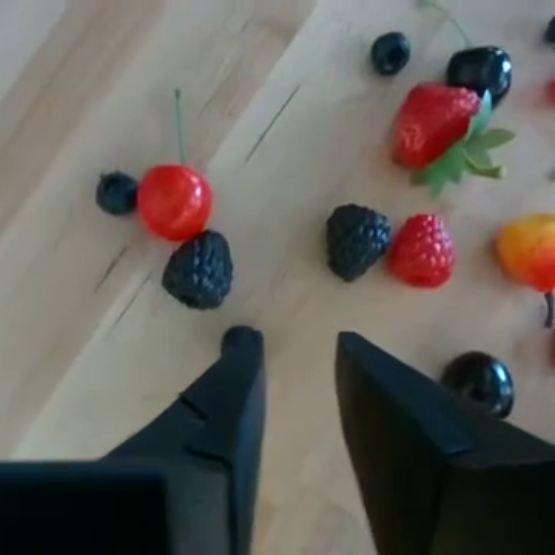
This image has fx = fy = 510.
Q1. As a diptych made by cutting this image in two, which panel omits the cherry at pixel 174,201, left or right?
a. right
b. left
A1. a.

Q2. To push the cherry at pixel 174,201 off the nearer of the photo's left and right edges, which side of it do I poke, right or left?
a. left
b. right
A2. b.

